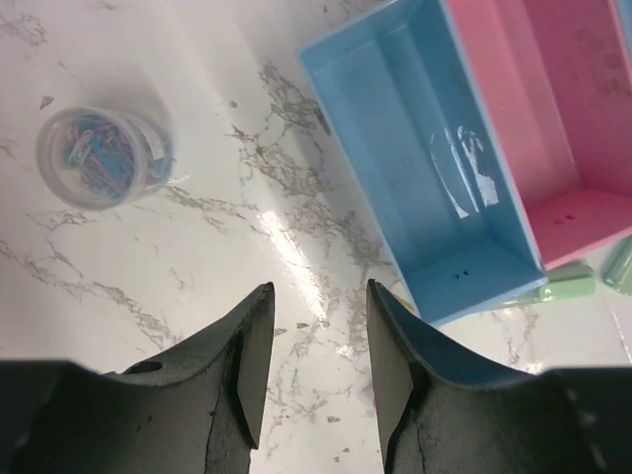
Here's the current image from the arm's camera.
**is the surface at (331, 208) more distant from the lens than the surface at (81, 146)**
yes

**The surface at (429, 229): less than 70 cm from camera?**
yes

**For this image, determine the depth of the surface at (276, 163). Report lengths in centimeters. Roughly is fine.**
28 cm

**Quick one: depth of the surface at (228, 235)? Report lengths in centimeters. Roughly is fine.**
29 cm

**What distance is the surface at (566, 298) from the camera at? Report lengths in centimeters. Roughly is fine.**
28 cm

